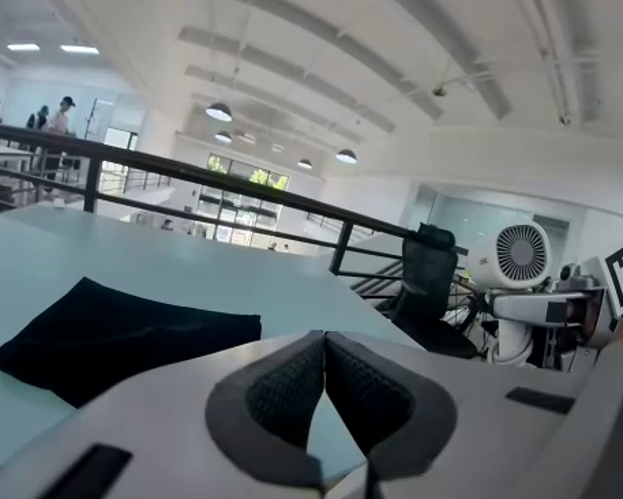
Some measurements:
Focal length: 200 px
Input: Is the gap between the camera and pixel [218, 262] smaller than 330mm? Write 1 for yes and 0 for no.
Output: 0
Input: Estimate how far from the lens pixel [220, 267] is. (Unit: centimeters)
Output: 60.6cm
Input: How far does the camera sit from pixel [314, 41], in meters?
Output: 2.637m
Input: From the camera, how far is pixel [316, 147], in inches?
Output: 270.7in
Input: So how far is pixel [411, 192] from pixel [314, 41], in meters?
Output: 3.924m
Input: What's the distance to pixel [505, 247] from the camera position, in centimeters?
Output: 16.0cm
